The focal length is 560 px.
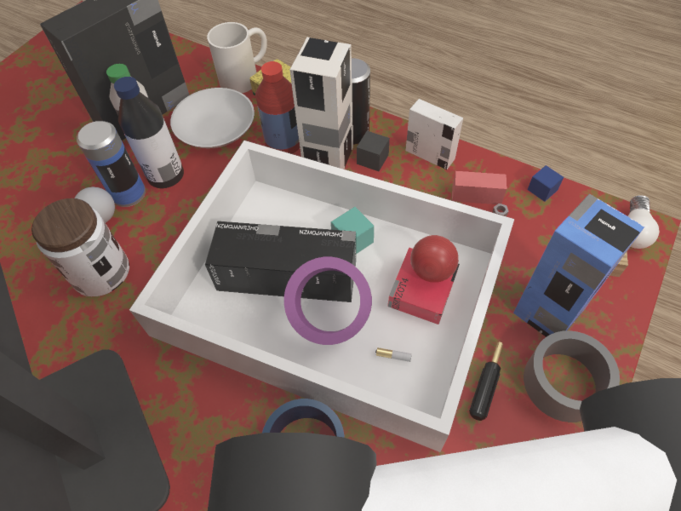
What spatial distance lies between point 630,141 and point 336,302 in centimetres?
138.0

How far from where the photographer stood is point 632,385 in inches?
14.38

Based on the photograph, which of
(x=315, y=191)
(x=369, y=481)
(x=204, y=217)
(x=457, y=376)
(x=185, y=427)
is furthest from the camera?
(x=315, y=191)

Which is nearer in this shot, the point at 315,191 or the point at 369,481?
the point at 369,481

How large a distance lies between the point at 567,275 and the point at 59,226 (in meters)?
0.60

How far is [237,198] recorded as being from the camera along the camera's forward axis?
2.734 feet

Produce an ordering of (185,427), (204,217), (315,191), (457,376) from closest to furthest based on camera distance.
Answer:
(457,376)
(185,427)
(204,217)
(315,191)

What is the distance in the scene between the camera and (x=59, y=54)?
2.690 ft

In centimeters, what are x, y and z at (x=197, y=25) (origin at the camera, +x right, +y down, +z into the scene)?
(-54.0, -86.6, 210.5)

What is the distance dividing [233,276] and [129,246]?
0.20m

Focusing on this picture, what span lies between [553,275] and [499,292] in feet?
0.44

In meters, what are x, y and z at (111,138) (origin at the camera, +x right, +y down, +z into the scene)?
(-0.310, -0.158, 0.757)

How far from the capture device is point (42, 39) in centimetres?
109.1

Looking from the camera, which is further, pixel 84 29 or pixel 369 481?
pixel 84 29

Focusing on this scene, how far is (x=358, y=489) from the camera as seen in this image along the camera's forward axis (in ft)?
0.94

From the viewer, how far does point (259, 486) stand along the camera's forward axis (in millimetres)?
272

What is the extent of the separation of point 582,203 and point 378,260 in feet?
0.94

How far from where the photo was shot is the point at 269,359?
63.8 centimetres

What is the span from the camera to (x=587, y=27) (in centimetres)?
202.4

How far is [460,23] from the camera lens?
2.06 meters

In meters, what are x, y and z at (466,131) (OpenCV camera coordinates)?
(0.399, -0.391, 1.766)

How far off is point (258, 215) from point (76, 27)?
360mm
